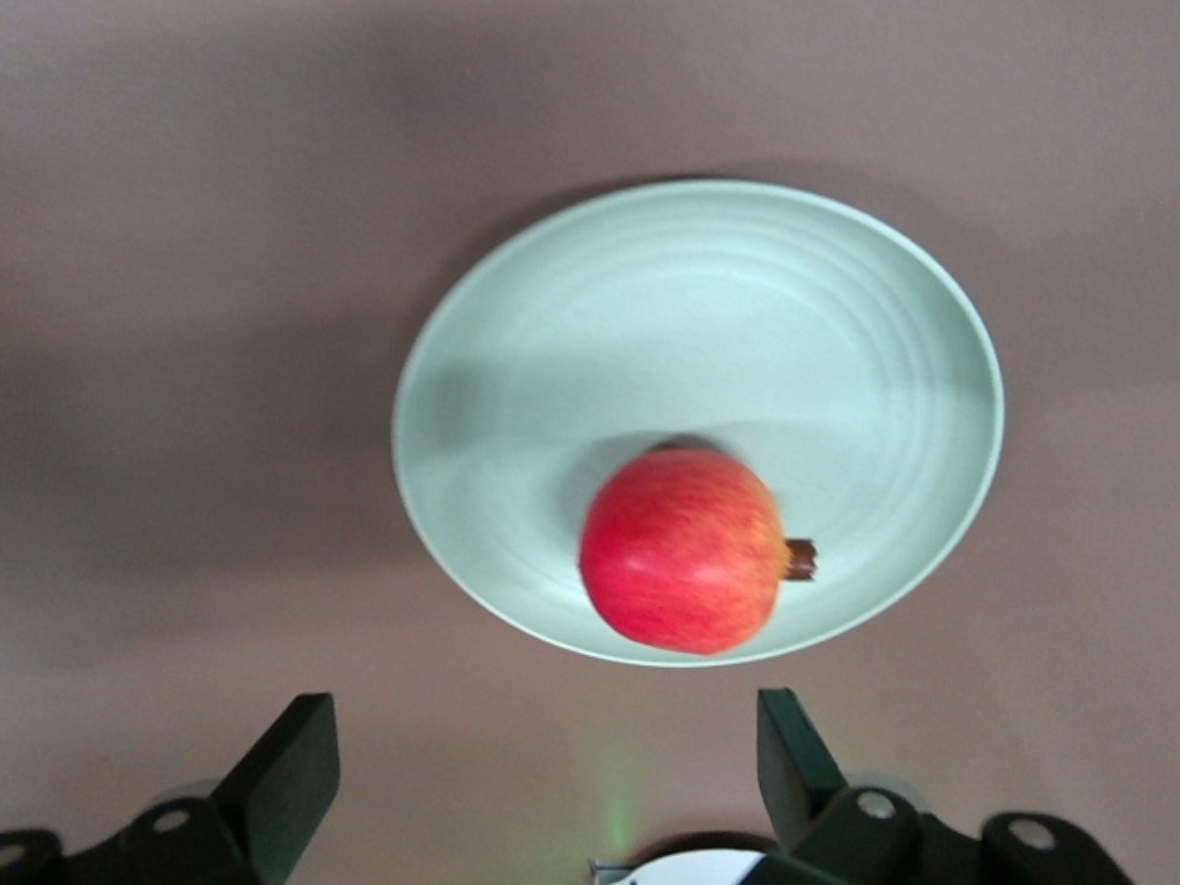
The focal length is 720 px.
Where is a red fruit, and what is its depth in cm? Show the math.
Pixel: (683, 563)
Edges: (652, 644), (717, 452)
Apparent size = sqrt((717 - 652)**2 + (644 - 452)**2) = 203 px
True size ~ 7.3 cm
Depth = focal length * true size / apparent size = 720 * 7.3 / 203 = 25.9 cm
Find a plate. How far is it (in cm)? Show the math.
Pixel: (751, 318)
Edges: (393, 423), (1002, 423)
Apparent size = 1002 - 393 = 609 px
True size ~ 22.1 cm
Depth = focal length * true size / apparent size = 720 * 22.1 / 609 = 26.1 cm
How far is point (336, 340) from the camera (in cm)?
27.4
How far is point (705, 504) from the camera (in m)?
0.242
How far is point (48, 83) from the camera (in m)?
0.223
